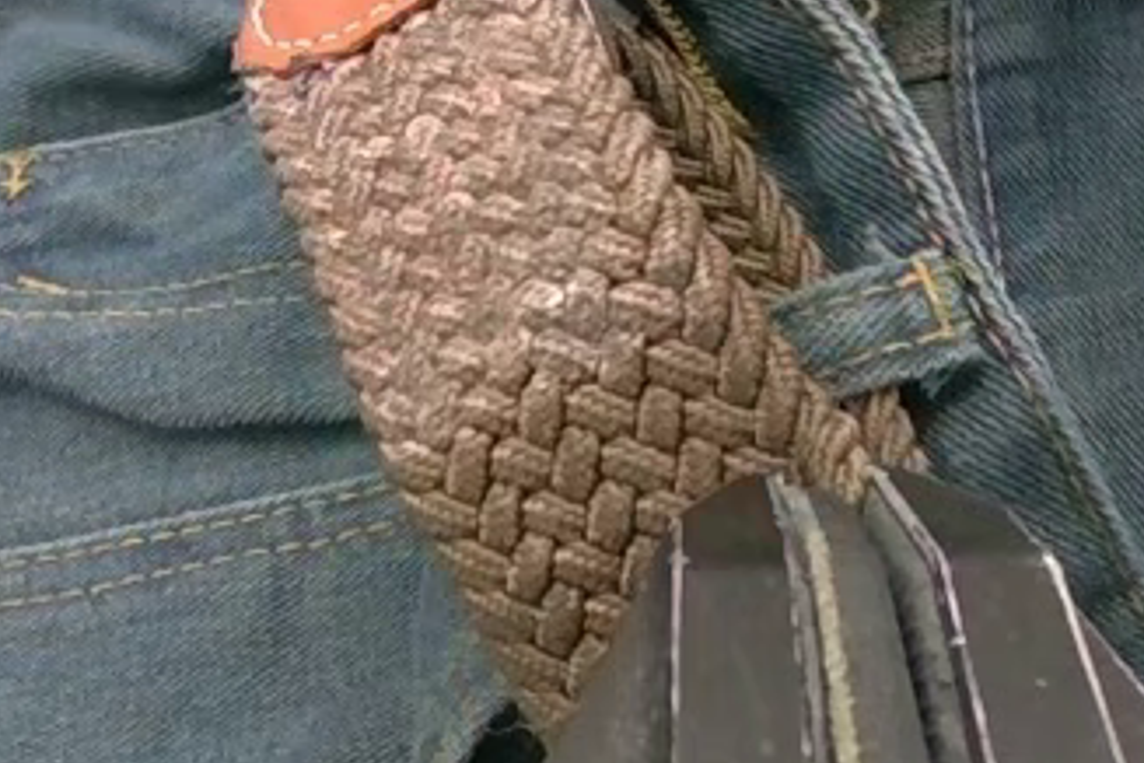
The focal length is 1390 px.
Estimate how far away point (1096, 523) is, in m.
0.124
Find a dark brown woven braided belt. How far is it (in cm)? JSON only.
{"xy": [554, 243], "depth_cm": 10.6}
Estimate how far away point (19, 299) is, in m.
0.217
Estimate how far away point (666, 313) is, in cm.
10.2
